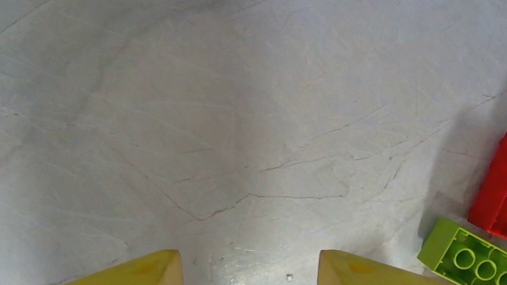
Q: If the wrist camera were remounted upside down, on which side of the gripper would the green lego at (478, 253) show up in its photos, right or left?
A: Left.
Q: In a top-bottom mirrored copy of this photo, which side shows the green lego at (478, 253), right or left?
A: Right.
